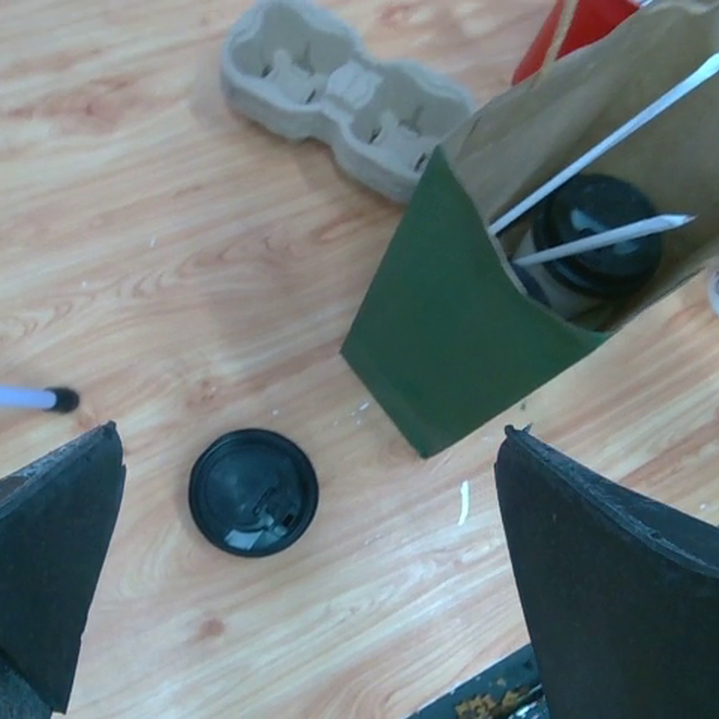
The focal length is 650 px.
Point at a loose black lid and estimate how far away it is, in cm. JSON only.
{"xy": [253, 492], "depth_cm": 46.7}
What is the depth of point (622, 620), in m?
0.089
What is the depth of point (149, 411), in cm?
49.1
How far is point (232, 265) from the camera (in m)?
0.536
